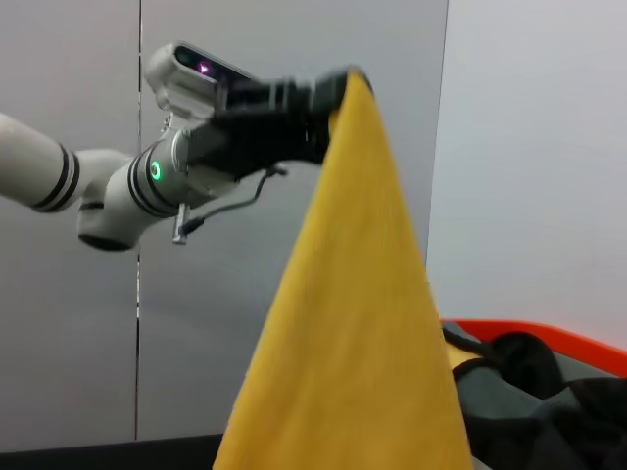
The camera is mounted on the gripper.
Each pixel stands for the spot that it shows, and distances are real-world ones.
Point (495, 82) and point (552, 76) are 0.091 metres apart.
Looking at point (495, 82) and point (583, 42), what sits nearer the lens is point (583, 42).
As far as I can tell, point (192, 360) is 0.754 metres from the camera.
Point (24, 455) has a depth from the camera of 0.673 metres.
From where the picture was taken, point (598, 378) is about 0.547 metres away.
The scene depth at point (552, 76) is 0.637 metres.
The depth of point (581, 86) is 0.602 metres.
